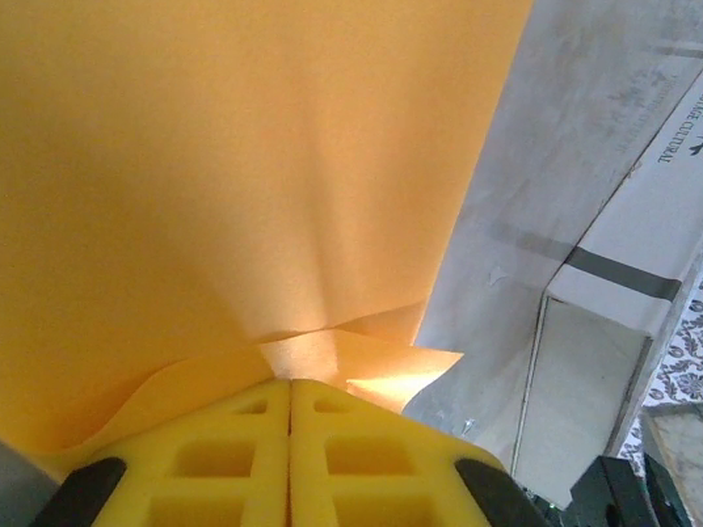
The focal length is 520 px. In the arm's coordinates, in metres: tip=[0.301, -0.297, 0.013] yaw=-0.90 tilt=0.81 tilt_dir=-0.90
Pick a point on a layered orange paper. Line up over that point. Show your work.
Layered orange paper: at (238, 93)
Where the gripper would land: (283, 401)
Offset right in the image ≈ -0.009 m
Offset up in the image ≈ 0.058 m
Image right, in the arm's axes = (cos(yaw), sin(yaw)) = (cos(-0.90), sin(-0.90)) = (0.622, -0.783)
Image up, in the arm's axes = (-sin(yaw), cos(yaw)) = (0.783, 0.622)
Move = offset right × image right + offset up × image up = -0.009 × (0.622, -0.783) + 0.058 × (0.783, 0.622) = (0.040, 0.043) m
New position = tip + move = (0.301, -0.297) + (0.040, 0.043) = (0.341, -0.254) m
Distance to move = √(0.040² + 0.043²) = 0.059 m
Lined up before the move (within 0.02 m)? 0.059 ≥ 0.02, so no
